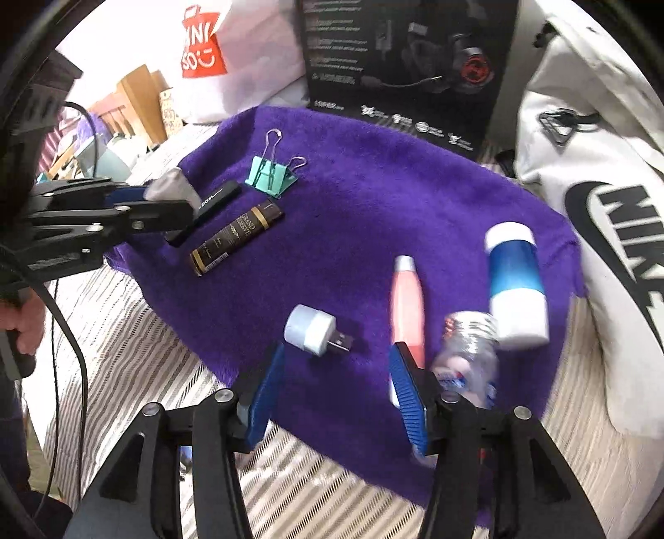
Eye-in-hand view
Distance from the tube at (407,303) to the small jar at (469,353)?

That's roughly 45 mm.

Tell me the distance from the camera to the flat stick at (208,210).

187 mm, roughly.

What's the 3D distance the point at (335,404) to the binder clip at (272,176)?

171 mm or so.

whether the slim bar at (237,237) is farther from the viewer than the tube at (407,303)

Yes.

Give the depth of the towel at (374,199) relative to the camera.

Around 187 mm.

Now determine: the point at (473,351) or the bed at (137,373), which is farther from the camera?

The bed at (137,373) is deeper.

